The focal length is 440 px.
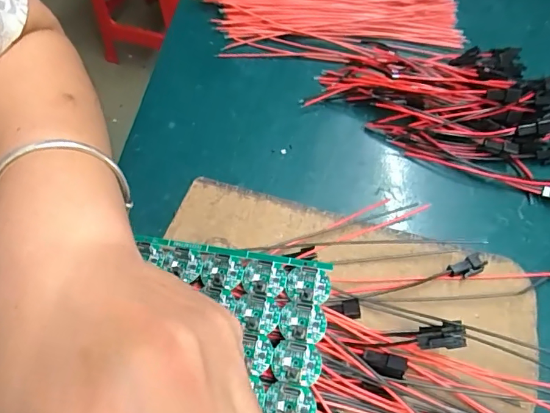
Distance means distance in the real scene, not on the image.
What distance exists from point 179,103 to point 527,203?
22.7cm

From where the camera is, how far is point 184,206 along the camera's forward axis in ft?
0.859

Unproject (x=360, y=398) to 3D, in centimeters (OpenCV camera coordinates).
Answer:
(3.7, 8.4, 20.0)

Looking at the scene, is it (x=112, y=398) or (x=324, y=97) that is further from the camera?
(x=324, y=97)

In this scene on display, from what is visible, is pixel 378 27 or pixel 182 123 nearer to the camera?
pixel 182 123

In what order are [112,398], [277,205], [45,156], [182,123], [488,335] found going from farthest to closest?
[182,123], [277,205], [488,335], [45,156], [112,398]

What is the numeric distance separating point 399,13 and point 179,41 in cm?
17.2

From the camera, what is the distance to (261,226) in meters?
0.257

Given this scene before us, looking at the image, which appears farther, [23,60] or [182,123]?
[182,123]

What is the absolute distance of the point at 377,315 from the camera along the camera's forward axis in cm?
22.9

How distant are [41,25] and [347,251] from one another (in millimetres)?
236

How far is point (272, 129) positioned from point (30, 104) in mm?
148

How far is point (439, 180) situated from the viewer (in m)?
0.277

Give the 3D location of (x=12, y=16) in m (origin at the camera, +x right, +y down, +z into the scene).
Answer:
(-0.154, -0.111, 0.243)

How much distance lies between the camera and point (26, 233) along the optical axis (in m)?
0.161

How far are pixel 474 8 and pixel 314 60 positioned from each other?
13.5cm

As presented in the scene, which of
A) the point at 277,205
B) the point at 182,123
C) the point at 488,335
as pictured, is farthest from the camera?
the point at 182,123

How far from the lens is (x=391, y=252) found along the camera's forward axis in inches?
9.67

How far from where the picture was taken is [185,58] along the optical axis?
13.01 inches

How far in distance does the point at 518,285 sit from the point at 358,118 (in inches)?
5.29

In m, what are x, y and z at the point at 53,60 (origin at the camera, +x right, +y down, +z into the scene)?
(-0.134, -0.088, 0.254)

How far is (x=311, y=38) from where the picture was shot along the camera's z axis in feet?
1.114

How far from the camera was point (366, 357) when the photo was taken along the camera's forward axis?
0.670 ft
